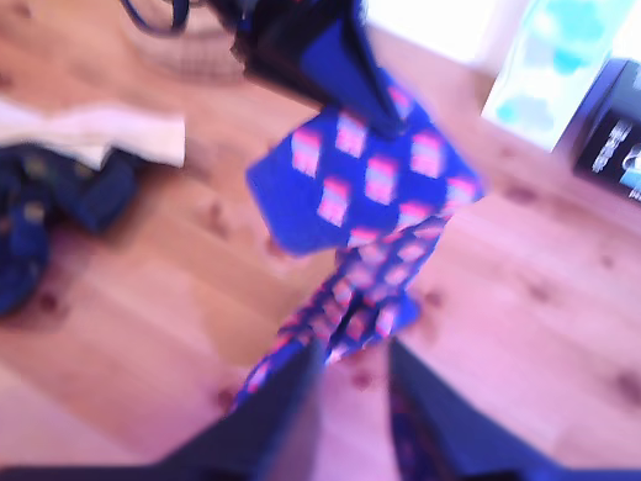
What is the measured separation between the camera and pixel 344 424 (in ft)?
1.330

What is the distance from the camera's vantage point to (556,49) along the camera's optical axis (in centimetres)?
59.3

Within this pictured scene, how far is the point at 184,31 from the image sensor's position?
25.60 inches

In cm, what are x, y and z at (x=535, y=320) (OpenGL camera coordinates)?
(19.3, -7.1, -49.3)

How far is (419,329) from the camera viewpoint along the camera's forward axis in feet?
1.538

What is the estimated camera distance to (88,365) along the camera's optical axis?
40.9 centimetres

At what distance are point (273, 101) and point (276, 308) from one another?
0.289 metres

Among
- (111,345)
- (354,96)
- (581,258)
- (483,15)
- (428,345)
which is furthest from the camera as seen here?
(483,15)

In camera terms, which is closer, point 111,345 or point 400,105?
point 400,105

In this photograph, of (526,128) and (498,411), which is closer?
(498,411)

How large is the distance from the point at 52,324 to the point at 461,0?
24.47 inches

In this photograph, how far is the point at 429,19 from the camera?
2.527 ft

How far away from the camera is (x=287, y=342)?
39.4cm

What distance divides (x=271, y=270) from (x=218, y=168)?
5.45 inches

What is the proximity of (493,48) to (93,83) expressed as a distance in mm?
507

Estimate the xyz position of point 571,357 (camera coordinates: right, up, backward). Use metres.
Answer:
(0.215, -0.100, -0.472)

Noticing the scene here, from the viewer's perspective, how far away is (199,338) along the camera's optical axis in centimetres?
43.5

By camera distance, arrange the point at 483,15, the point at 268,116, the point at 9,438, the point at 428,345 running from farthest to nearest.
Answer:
the point at 483,15, the point at 268,116, the point at 428,345, the point at 9,438

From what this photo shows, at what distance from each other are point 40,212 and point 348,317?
252 millimetres

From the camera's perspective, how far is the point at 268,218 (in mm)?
273

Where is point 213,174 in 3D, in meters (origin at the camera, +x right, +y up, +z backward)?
(-0.105, 0.065, -0.556)

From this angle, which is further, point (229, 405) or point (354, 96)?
point (229, 405)

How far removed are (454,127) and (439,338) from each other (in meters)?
0.309
